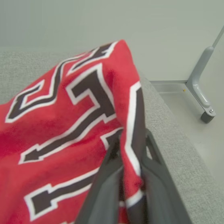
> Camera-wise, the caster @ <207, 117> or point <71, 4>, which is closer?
Point <71, 4>
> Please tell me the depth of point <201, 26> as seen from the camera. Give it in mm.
695 mm
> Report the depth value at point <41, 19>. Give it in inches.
21.2 in
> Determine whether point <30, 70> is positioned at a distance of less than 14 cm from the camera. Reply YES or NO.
NO
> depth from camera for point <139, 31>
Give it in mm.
647 mm
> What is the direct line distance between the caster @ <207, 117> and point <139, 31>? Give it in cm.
41.6 cm
